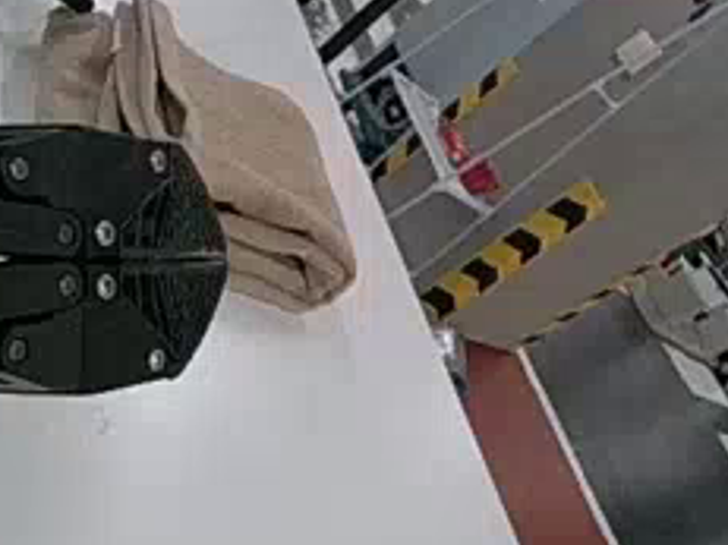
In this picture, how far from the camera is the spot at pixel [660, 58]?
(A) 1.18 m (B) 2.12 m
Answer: B
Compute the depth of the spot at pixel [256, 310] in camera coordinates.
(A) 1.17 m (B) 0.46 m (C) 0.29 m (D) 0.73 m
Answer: B
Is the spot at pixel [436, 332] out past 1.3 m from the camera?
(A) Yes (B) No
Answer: A
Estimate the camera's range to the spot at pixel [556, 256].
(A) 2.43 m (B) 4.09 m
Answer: A
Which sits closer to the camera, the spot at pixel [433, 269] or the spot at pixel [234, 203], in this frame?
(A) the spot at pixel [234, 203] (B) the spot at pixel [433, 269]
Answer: A
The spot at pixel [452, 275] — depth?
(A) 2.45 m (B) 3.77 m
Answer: A
